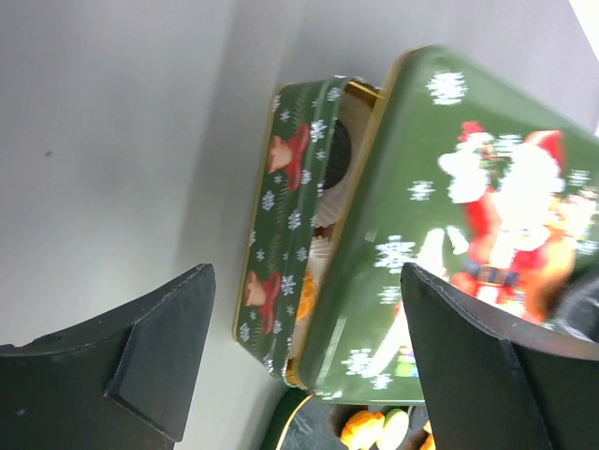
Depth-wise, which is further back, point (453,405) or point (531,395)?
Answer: Farther: point (453,405)
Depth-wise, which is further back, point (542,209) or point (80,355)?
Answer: Farther: point (542,209)
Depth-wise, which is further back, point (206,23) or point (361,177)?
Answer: Farther: point (206,23)
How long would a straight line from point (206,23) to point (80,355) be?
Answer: Roughly 17.6 cm in a straight line.
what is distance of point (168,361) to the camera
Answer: 10.2 cm or so.
